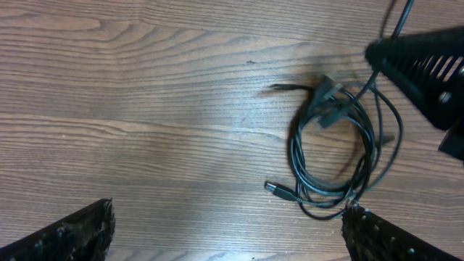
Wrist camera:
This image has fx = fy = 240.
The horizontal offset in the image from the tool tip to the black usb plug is 6.1cm right.
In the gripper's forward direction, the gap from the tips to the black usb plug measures 17.1cm.
